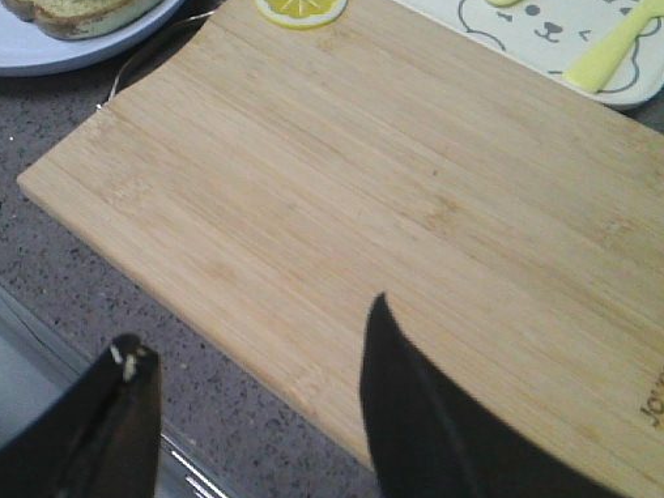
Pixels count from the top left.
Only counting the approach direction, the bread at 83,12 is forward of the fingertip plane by 0.31m.
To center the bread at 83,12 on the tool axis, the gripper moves 0.10m left and 0.04m up.
